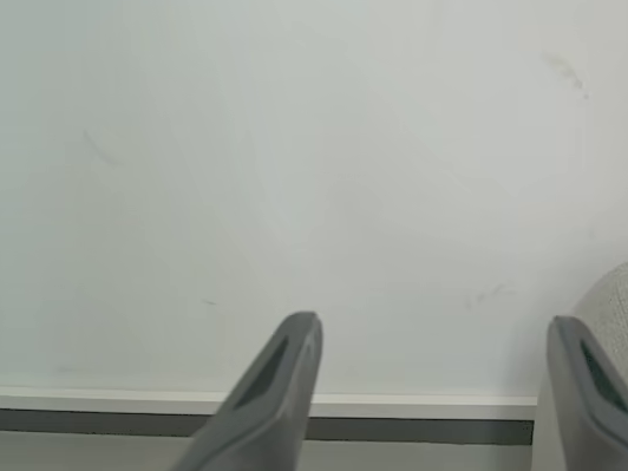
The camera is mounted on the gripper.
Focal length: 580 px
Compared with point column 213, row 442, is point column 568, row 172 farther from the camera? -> Yep.
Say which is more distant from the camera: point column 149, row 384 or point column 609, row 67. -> Point column 149, row 384.
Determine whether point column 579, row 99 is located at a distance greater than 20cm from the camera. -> Yep.
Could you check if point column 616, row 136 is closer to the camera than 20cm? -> Nope.
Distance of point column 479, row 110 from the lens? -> 48.5cm.
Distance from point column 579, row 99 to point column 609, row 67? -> 3.4cm.
